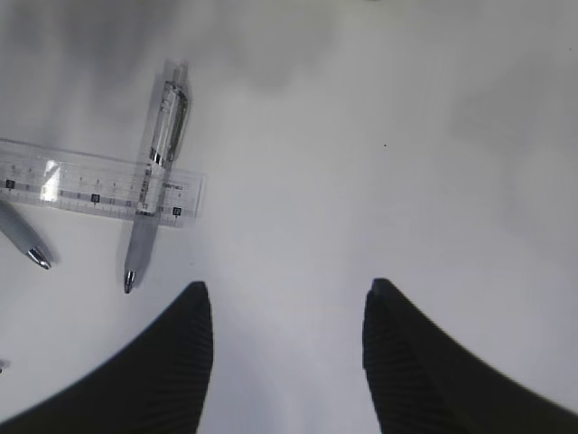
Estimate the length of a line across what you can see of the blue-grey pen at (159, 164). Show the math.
Physical size ~ 15.1 cm
Edge pixels: (130, 291), (183, 66)
Size in the image = sqrt((183 - 130)**2 + (291 - 66)**2) = 231 px
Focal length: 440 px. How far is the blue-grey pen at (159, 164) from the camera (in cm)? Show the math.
Depth = focal length * physical size / size in the image = 440 * 15.1 / 231 = 28.8 cm
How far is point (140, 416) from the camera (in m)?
0.065
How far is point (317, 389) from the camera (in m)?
0.321
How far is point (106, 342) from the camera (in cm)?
30.1
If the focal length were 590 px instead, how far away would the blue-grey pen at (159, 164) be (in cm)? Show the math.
Depth = focal length * physical size / size in the image = 590 * 15.1 / 231 = 38.6 cm
